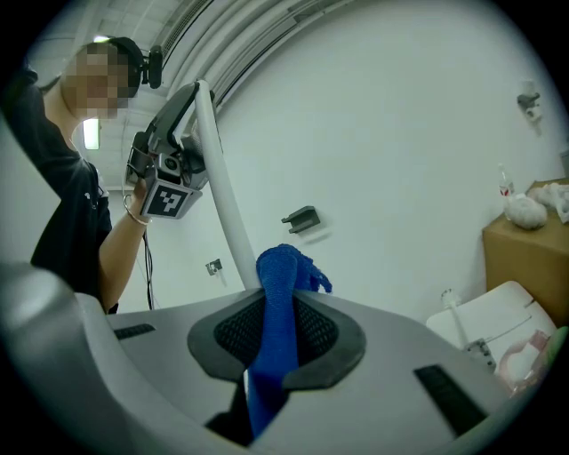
Could you estimate how far the point at (324, 244) is from the camera in inches? Round it.
28 inches
Could you estimate how far the point at (329, 255) is from the camera in inches? Round it.
27 inches
Could you estimate how far the point at (302, 138) is from the camera in inches? Round it.
28 inches
Could you estimate how far the blue cloth at pixel (283, 284) is from the camera in inches? Round it.
4 inches
